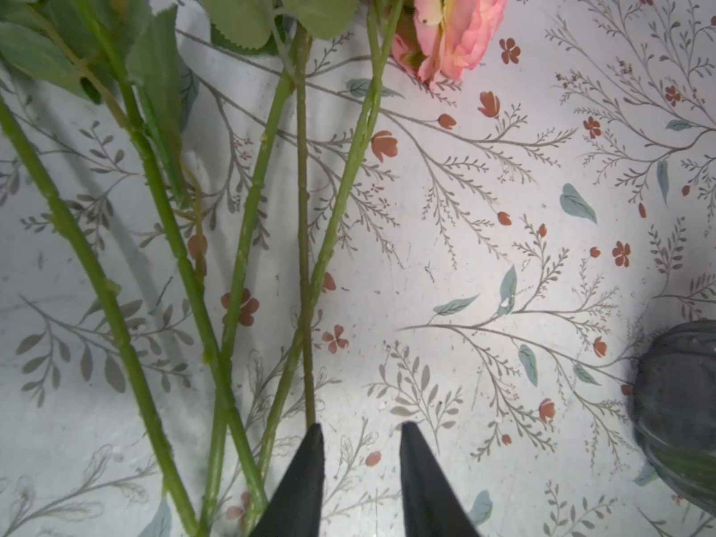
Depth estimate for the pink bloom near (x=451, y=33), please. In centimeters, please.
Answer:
The pink bloom near (x=451, y=33) sits about 13.8 cm away.
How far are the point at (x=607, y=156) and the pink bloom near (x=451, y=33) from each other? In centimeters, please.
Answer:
About 14.2 cm.
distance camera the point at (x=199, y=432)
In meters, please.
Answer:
Maybe 0.125 m.
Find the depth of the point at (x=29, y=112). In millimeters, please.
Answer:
The camera is 121 mm from the point at (x=29, y=112).
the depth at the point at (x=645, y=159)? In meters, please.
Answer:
About 0.209 m from the camera.
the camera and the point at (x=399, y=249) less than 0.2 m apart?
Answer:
yes
